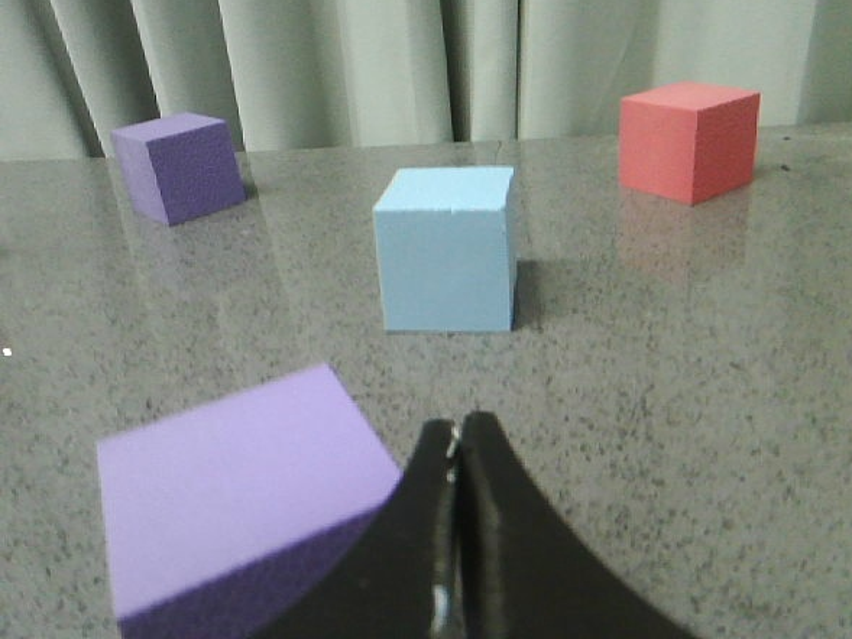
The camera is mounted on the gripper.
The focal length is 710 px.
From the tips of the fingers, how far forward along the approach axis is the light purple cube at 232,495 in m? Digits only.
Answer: 0.034
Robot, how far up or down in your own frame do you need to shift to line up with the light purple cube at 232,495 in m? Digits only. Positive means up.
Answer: -0.031
